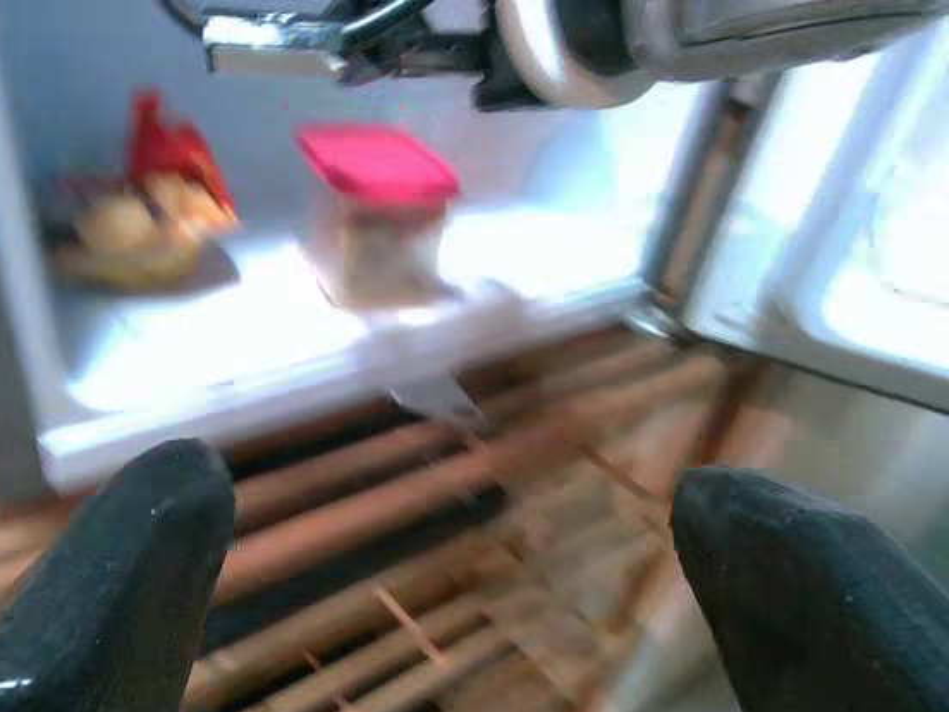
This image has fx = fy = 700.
Can I get the width of the pink-lidded container, in cm? A rough figure will do. 7 cm.
